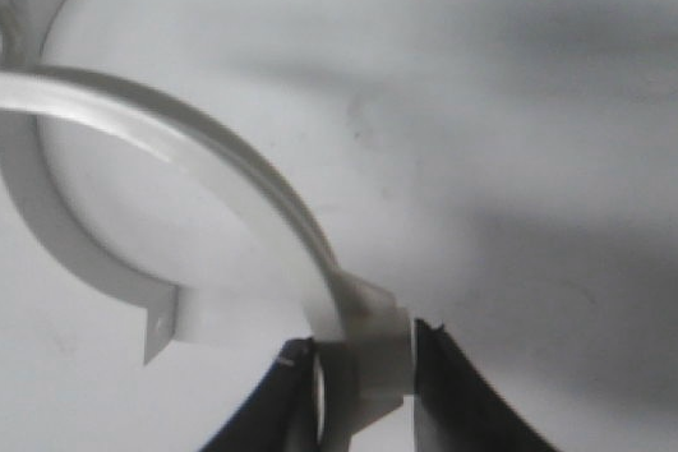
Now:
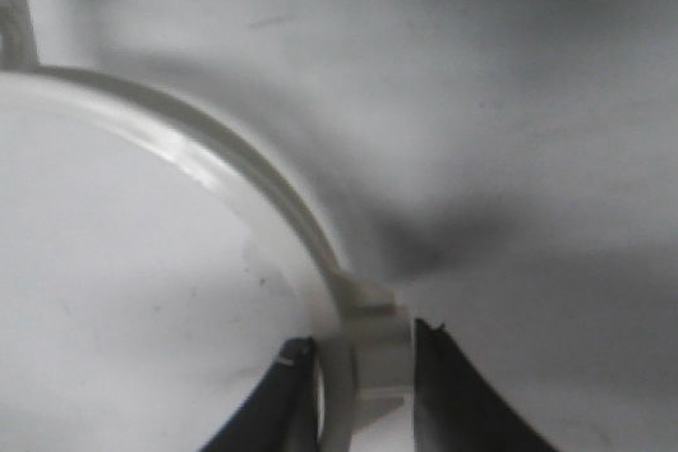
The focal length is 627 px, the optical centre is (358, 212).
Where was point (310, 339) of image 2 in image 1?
on the gripper
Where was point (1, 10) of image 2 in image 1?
moved
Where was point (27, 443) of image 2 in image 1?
[142, 242]
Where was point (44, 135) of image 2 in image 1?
out of view
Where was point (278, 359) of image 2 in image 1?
on the gripper
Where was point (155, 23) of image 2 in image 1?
out of view
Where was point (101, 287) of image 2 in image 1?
[231, 125]
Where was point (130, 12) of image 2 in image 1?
out of view
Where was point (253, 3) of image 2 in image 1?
out of view
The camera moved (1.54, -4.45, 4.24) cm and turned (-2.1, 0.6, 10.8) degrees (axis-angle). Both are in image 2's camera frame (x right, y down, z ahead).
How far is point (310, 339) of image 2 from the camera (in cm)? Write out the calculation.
Same point in image 1: it moves with the camera, so can't triangulate
Depth by eye ~ 11.3 cm
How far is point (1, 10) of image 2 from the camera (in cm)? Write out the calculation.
Same point in image 1: it moved, so can't triangulate
Depth by eye ~ 10.8 cm
